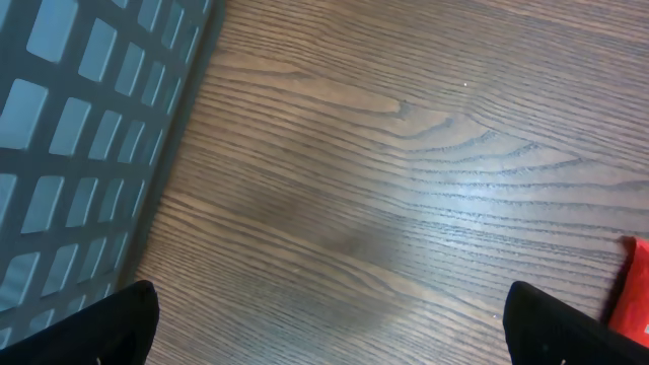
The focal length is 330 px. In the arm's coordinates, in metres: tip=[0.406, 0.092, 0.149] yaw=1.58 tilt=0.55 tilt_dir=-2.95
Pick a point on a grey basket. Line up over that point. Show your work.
Grey basket: pixel (104, 59)
Going straight down, the gripper lands at: (347, 244)
Offset right in the picture: about -0.107 m
Offset up in the picture: about 0.094 m
Picture right, in the arm's axes = (cos(yaw), sin(yaw)) = (cos(1.58), sin(1.58)) = (-0.009, 1.000)
Picture up, in the arm's axes = (-sin(yaw), cos(yaw)) = (-1.000, -0.009)
Move = offset right * picture right + offset up * picture up = -0.107 * (-0.009, 1.000) + 0.094 * (-1.000, -0.009) = (-0.093, -0.108) m
New position = tip + move = (0.406, 0.092) + (-0.093, -0.108) = (0.313, -0.016) m
Length of the move = sqrt((-0.093)^2 + (-0.108)^2) = 0.143 m
Lined up to begin with (within 0.02 m)? 0.143 >= 0.02, so no
